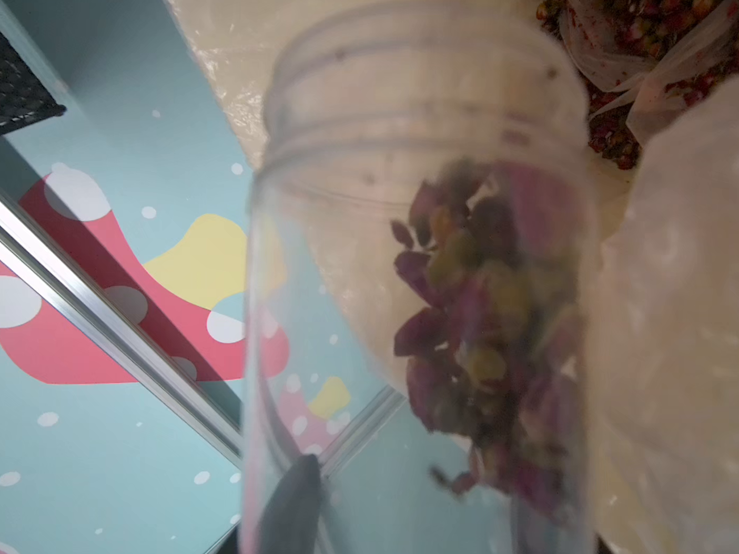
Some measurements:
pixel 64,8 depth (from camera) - 32.1cm
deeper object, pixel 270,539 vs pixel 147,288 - Pixel 147,288
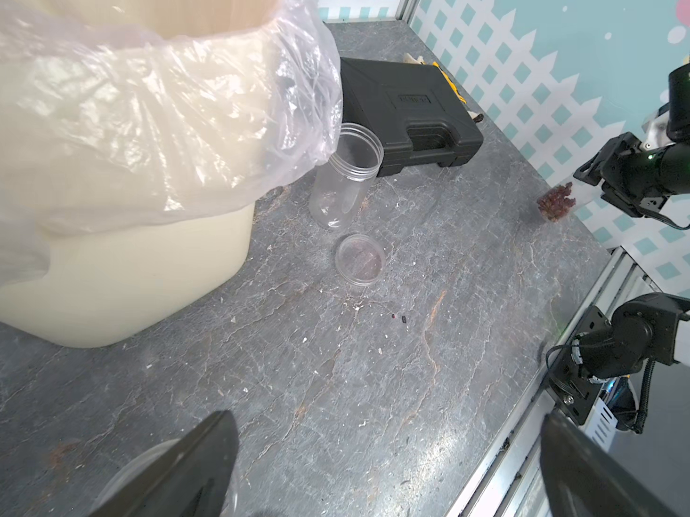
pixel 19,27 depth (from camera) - 10.6cm
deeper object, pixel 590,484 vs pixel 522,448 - Pixel 522,448
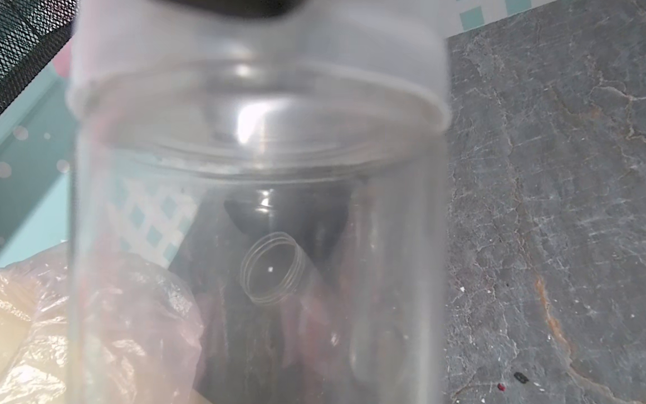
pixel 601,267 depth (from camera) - 33.6cm
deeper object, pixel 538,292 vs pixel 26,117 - Pixel 26,117
